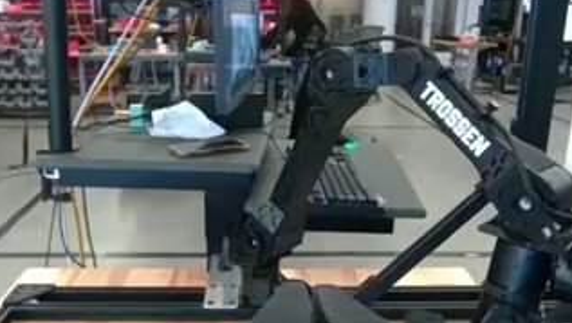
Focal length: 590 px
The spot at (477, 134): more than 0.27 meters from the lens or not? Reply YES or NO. YES
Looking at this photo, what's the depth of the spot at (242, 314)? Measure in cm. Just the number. 85
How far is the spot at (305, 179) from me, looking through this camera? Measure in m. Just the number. 0.71
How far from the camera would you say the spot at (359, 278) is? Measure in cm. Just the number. 93
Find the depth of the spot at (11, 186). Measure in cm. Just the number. 398
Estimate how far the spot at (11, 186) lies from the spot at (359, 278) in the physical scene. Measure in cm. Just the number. 367
